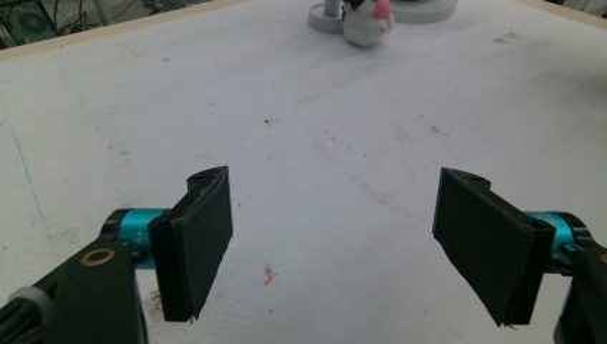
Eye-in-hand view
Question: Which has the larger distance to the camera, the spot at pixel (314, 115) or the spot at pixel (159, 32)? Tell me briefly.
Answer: It would be the spot at pixel (159, 32).

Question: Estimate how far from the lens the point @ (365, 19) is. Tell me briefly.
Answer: About 33.7 centimetres from the camera.

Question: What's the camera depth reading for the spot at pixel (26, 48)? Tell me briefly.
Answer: Around 34.0 centimetres.

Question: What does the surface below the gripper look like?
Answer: A white tabletop with smudges and marks

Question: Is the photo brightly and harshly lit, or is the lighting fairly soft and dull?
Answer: The lighting is fairly soft and dull, with no harsh glare.

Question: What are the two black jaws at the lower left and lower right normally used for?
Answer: They are used to grip and hold objects by closing on them.

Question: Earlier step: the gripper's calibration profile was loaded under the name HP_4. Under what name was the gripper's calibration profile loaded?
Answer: HP_4

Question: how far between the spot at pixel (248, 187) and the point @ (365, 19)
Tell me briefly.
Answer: Looks like 23.9 centimetres.

